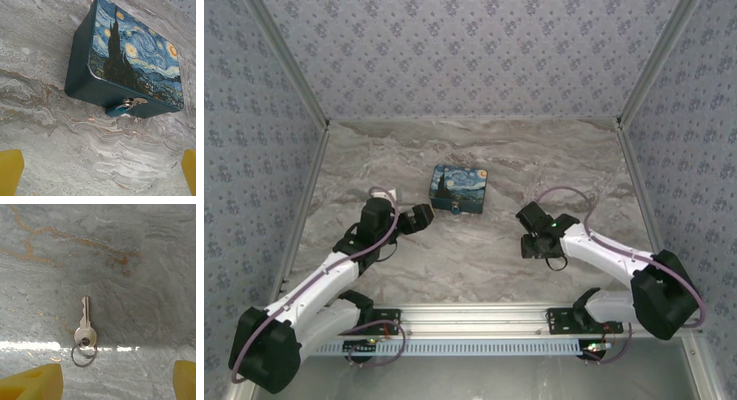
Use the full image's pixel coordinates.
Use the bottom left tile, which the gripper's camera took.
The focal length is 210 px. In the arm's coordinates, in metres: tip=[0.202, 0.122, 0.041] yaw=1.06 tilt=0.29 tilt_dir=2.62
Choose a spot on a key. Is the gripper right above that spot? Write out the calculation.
Key: pixel (84, 324)
Where the gripper would land: (117, 343)
Error right in the image ≈ -0.019 m
Error up in the image ≈ 0.012 m
Image right, in the arm's axes = (cos(yaw), sin(yaw)) = (cos(1.06), sin(1.06)) = (0.489, 0.872)
Image up, in the arm's axes = (-sin(yaw), cos(yaw)) = (-0.872, 0.489)
Move = error right · image right + error up · image up = -0.019 · (0.489, 0.872) + 0.012 · (-0.872, 0.489) = (-0.020, -0.011) m
Goal = tip + move = (0.202, 0.122) + (-0.020, -0.011) = (0.182, 0.111) m
Length of the move = √((-0.020)² + (-0.011)²) = 0.023 m
Lined up (within 0.02 m)? 0.023 ≥ 0.02, so no
